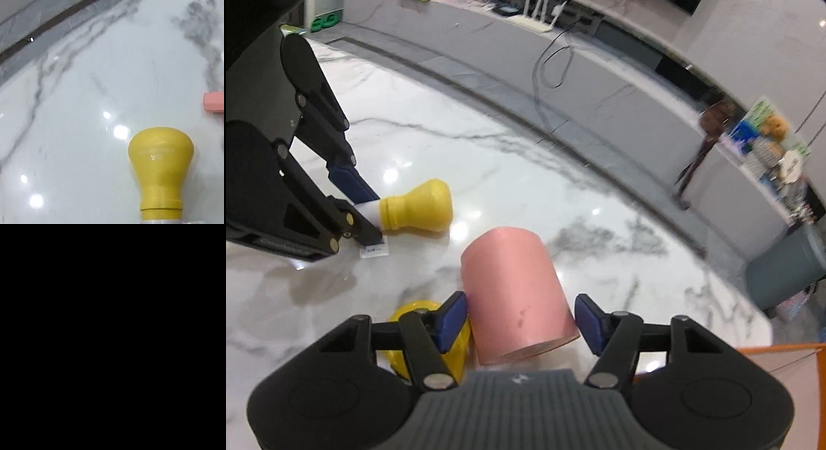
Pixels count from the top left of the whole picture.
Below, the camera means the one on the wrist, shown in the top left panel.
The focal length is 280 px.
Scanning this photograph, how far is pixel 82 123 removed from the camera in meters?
0.218

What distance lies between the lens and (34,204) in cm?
19.3

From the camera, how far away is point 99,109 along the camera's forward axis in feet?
0.725

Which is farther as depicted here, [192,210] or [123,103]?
[123,103]

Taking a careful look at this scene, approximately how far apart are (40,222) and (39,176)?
3.4 cm

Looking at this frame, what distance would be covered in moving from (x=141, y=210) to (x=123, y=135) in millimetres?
71

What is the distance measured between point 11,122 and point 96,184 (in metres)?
0.100

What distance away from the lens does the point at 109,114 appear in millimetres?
217

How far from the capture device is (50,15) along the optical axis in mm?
1016

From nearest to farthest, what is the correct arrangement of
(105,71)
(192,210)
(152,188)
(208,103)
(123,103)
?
(152,188) → (192,210) → (208,103) → (123,103) → (105,71)

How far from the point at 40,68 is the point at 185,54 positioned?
0.133 m

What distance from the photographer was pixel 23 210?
192 mm

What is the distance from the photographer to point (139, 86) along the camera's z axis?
0.736ft

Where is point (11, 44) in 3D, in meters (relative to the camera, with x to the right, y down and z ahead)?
(-0.376, -0.258, 0.985)

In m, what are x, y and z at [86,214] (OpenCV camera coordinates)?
(-0.018, 0.066, 0.180)

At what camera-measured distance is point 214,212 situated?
0.160 meters

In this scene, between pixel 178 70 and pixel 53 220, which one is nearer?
pixel 53 220
